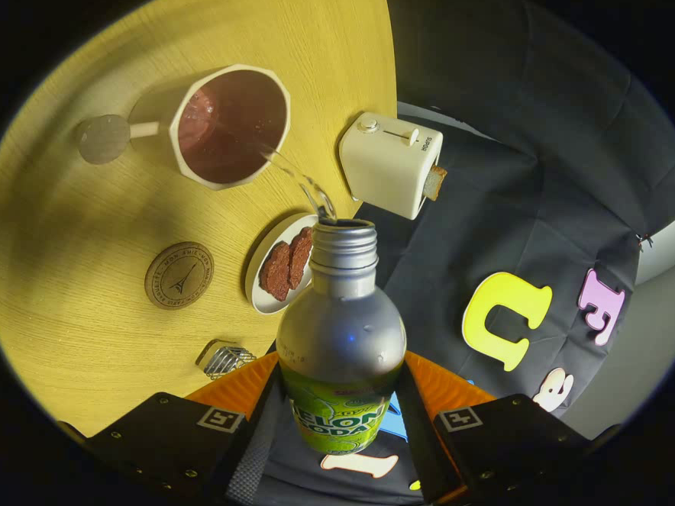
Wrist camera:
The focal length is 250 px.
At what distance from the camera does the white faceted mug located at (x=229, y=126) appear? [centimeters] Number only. 17
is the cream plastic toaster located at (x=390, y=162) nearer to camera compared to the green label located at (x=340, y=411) no
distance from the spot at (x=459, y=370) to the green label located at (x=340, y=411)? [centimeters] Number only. 71
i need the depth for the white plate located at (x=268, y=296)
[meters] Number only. 0.41
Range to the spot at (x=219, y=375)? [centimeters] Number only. 32
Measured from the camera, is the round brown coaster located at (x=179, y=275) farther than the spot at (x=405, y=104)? no
